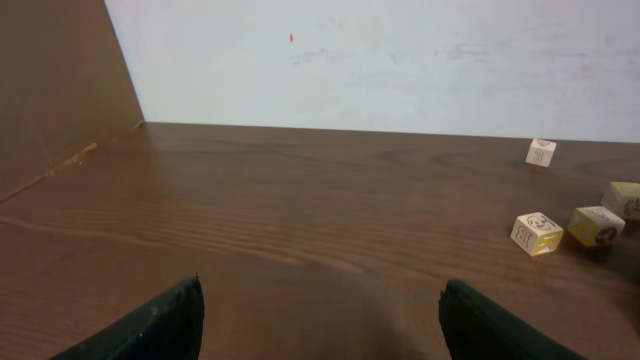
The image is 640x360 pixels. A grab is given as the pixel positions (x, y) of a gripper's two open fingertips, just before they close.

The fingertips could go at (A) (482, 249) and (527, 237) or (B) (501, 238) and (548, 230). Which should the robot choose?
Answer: B

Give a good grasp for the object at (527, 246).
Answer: [[508, 249], [565, 238]]

